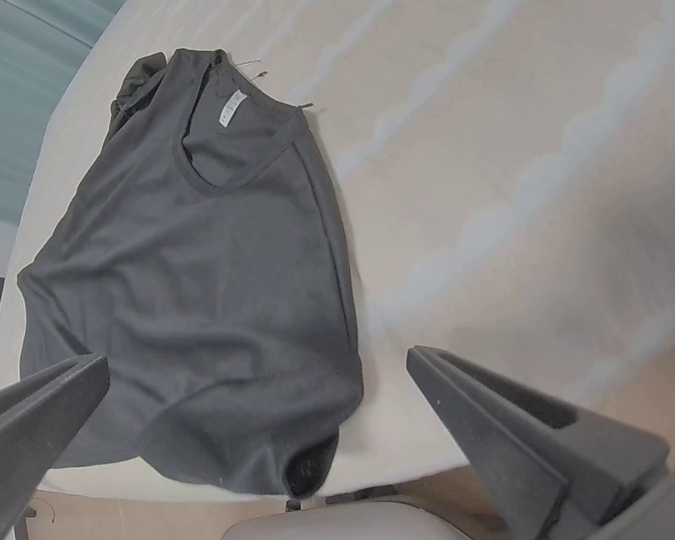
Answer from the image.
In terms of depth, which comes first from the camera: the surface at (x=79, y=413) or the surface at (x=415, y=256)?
The surface at (x=79, y=413).

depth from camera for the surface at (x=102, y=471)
About 0.245m.

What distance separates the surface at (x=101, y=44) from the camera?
About 0.755m.

